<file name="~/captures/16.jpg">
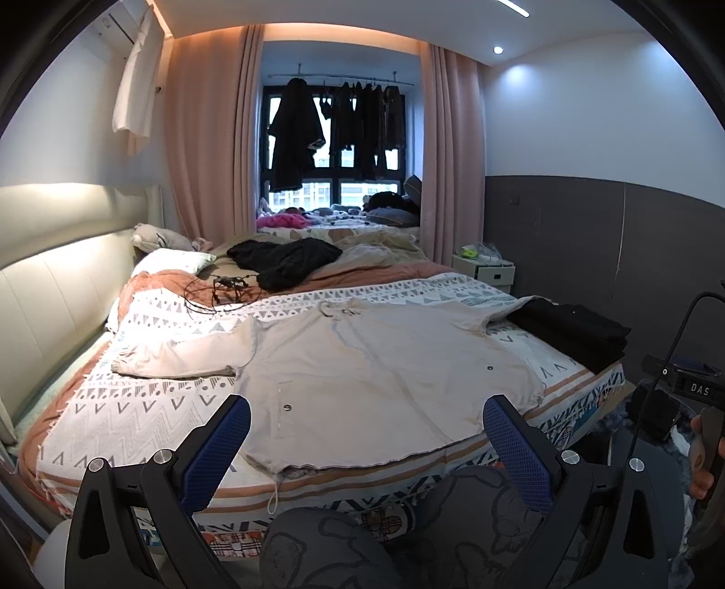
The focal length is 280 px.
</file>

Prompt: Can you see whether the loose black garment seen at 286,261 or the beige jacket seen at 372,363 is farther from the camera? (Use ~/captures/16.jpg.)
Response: the loose black garment

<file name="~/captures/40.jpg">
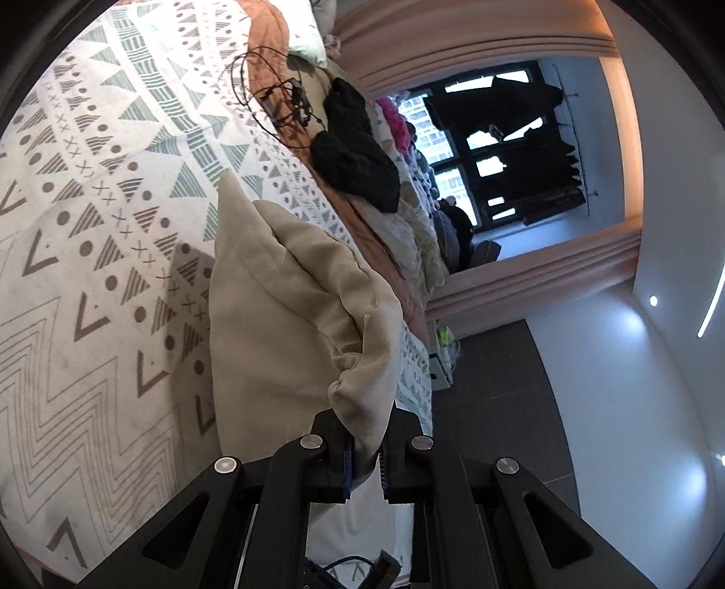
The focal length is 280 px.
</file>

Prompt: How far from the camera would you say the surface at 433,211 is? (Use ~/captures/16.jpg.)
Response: 1.93 metres

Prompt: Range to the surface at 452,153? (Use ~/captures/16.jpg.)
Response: 1.81 metres

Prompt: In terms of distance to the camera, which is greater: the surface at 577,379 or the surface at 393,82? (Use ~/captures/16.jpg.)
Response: the surface at 393,82

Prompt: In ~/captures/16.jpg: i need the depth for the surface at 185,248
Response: 1.39 metres

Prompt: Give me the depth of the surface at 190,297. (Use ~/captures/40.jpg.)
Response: 0.27 metres

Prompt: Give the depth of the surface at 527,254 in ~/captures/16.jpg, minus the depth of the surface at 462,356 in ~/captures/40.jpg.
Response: -0.31 metres

